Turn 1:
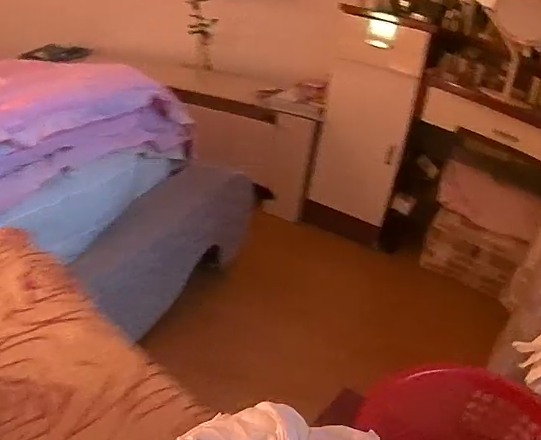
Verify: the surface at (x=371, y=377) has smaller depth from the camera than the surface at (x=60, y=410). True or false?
False.

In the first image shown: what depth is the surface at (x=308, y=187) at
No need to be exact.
Roughly 1.7 m.

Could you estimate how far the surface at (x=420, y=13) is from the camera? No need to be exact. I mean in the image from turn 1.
Roughly 1.5 m.

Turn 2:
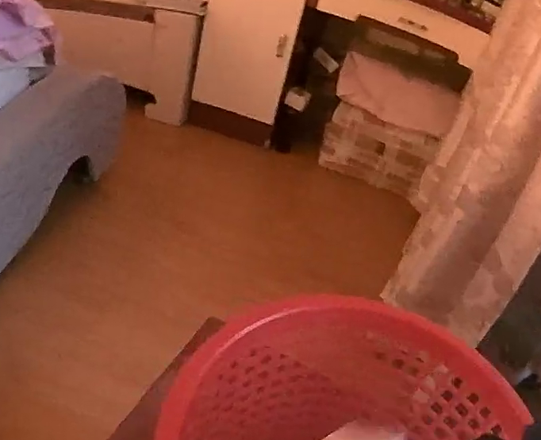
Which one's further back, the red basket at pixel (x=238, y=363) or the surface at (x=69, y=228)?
The surface at (x=69, y=228).

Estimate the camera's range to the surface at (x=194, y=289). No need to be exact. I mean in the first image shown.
Roughly 1.3 m.

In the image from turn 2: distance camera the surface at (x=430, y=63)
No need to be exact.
Roughly 1.4 m.

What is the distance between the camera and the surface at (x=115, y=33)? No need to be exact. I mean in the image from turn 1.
Roughly 2.4 m.

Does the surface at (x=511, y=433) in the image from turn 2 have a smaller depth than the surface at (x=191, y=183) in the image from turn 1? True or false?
True.

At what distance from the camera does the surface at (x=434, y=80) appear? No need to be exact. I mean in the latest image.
Roughly 1.4 m.

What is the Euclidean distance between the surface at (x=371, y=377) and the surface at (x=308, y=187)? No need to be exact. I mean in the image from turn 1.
Roughly 0.8 m.

